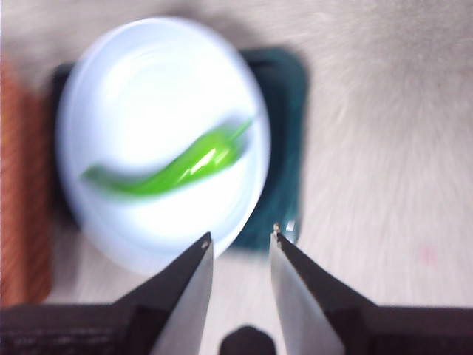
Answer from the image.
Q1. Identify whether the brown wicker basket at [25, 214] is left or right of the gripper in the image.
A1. Easy: left.

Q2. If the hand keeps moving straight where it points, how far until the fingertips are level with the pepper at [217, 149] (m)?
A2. Approx. 0.115 metres.

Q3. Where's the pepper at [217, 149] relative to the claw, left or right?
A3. Going by the photo, left.

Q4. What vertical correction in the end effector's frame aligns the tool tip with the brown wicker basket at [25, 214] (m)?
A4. Move 0.073 metres down.

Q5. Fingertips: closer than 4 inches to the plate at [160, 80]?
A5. no

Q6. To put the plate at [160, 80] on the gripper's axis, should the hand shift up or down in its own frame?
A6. It's up in the gripper's frame.

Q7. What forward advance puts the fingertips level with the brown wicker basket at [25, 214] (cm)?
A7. Approx. 17.2 centimetres.

